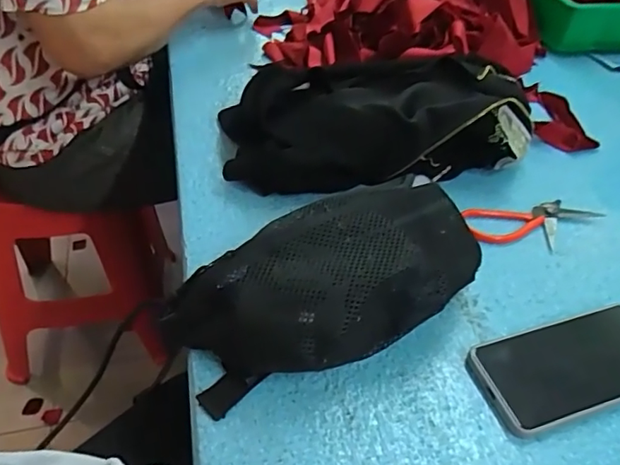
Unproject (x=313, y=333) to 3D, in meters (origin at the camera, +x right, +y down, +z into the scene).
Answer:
(0.002, 0.070, 0.367)

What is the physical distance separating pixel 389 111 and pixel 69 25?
0.371 metres

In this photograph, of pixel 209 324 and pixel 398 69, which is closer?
pixel 209 324

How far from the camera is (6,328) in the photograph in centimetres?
101.9

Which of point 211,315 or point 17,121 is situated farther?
point 17,121

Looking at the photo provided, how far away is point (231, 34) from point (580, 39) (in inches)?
21.49

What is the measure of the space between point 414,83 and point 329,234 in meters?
0.259

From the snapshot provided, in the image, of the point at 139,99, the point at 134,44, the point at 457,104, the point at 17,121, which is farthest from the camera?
the point at 139,99

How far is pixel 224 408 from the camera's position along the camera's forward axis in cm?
38.5

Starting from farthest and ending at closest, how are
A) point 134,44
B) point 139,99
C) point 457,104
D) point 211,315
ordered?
point 139,99 → point 134,44 → point 457,104 → point 211,315

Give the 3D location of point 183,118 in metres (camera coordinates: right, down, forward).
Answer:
(-0.157, -0.141, 0.650)

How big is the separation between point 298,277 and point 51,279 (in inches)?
46.05

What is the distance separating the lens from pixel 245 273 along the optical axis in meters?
0.391

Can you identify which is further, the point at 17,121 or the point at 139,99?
the point at 139,99

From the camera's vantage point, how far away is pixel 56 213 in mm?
879

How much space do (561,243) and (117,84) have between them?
645 mm

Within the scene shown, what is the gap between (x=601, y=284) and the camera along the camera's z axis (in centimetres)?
49.6

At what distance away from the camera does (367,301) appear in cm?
37.2

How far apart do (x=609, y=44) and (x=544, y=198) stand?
1.444 ft

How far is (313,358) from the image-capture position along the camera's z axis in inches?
14.38

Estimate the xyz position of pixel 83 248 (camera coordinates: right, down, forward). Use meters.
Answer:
(-0.603, 0.042, 1.401)

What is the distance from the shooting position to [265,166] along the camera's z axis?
0.543 metres

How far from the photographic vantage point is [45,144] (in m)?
0.745
